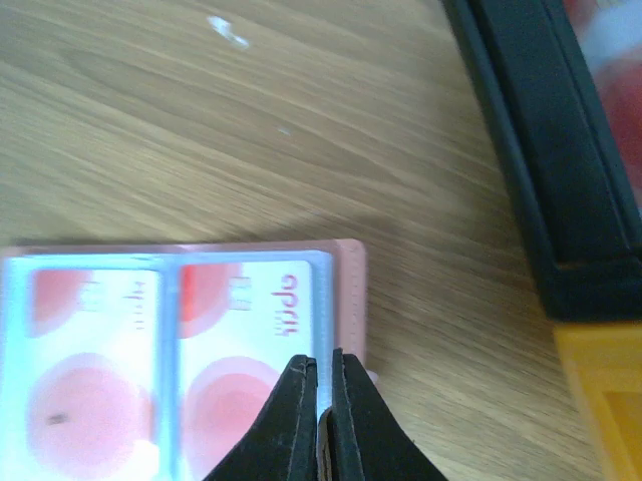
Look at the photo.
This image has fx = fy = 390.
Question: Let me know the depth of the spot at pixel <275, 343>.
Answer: 0.135 metres

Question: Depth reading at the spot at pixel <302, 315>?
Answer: 0.135 metres

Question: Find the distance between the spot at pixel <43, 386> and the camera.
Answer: 0.149 metres

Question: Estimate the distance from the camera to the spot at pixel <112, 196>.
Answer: 0.164 metres

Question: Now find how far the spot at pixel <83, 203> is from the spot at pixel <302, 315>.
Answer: 0.108 metres

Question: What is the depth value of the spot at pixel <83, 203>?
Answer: 0.166 metres

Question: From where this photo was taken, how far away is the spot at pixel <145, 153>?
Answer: 0.163 metres

